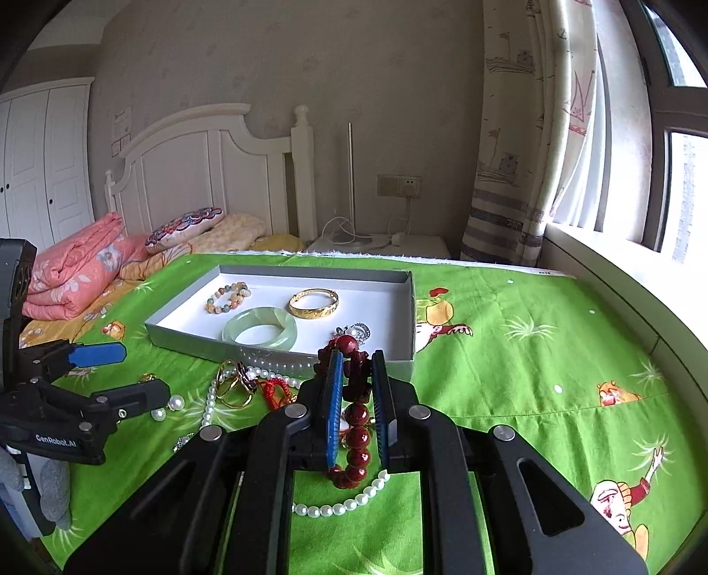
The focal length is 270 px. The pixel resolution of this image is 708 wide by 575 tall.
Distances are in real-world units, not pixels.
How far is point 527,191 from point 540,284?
0.41 m

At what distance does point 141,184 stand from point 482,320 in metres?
1.77

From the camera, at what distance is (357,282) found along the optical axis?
359mm

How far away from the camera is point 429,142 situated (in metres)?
0.93

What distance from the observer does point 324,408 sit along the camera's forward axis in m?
0.08

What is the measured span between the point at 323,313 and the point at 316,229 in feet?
2.92

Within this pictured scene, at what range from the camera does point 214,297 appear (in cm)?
34.3

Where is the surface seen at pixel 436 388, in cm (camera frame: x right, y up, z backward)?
(6.5, -7.8, -20.7)

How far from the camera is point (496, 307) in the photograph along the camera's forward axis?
315mm

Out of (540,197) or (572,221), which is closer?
(540,197)

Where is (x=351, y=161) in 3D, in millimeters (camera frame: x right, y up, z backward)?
(-17, 489, -938)

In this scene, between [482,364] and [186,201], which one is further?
[186,201]

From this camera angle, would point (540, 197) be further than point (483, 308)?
Yes

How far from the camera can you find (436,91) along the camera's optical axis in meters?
0.82

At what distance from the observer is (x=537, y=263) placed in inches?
21.35

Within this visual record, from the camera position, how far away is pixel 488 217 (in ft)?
2.35

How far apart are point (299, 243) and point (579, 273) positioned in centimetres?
94.8

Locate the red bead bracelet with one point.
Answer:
[356, 425]
